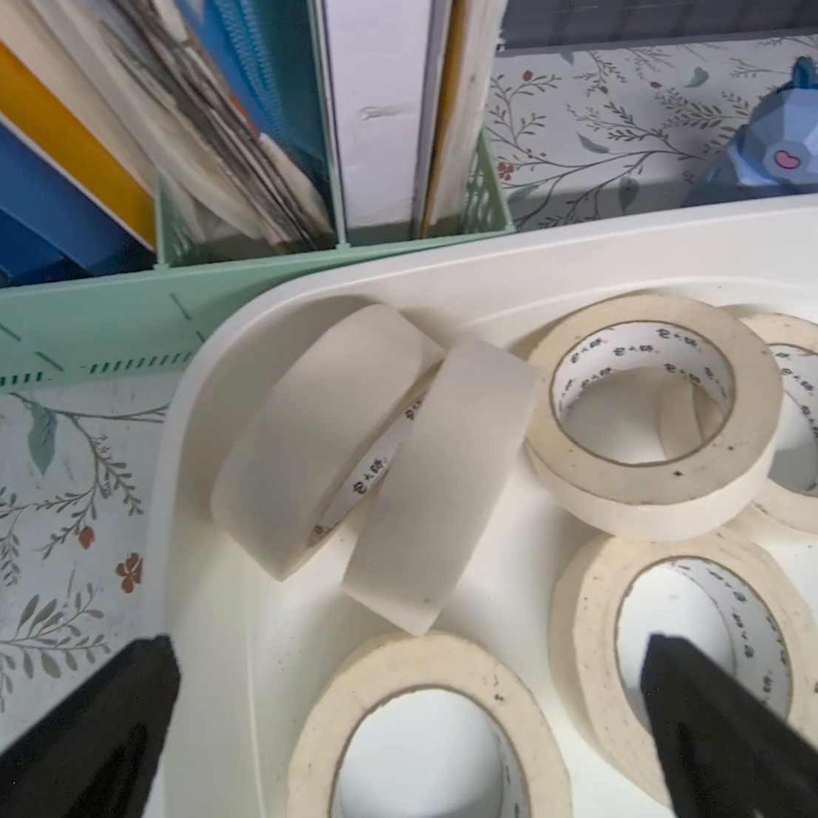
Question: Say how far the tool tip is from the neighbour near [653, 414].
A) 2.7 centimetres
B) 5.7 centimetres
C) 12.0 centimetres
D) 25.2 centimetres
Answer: D)

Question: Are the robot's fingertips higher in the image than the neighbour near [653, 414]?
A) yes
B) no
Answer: B)

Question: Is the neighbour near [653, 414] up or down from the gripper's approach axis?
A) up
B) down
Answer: B)

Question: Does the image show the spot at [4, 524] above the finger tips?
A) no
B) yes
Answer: B)

